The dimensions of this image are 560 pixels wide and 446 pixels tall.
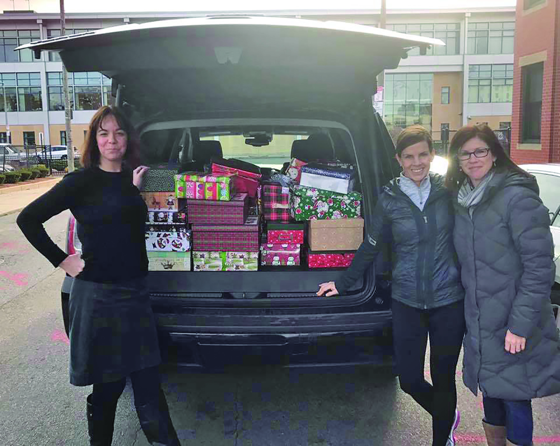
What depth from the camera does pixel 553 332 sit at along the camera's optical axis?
7.82ft

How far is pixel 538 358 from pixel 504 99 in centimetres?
5310

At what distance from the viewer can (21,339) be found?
15.1 ft

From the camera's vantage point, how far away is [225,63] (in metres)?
2.67

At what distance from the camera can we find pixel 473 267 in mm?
2396

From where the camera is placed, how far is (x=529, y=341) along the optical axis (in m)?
2.33

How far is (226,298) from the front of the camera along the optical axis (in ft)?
9.73

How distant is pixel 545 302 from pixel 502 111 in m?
53.0

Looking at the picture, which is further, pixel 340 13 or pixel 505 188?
pixel 340 13

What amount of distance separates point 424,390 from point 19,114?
184 feet

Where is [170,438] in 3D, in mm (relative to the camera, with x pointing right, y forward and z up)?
(-546, 2691, -1077)

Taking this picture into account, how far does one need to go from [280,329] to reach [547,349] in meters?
1.21

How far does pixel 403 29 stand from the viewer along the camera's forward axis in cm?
4938

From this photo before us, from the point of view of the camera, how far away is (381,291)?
291 centimetres

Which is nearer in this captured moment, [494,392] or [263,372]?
[494,392]

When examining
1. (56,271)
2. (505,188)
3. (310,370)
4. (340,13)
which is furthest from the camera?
(340,13)

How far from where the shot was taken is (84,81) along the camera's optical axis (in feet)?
166

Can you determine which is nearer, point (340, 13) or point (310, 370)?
point (310, 370)

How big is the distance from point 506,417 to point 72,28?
53.5m

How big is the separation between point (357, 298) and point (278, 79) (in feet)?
4.57

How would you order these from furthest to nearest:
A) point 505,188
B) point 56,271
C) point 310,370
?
point 56,271 → point 310,370 → point 505,188

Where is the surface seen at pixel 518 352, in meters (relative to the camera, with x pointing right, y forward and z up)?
(1.03, 2.34, -0.56)

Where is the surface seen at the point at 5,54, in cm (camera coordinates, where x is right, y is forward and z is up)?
(-2650, 5194, 1623)
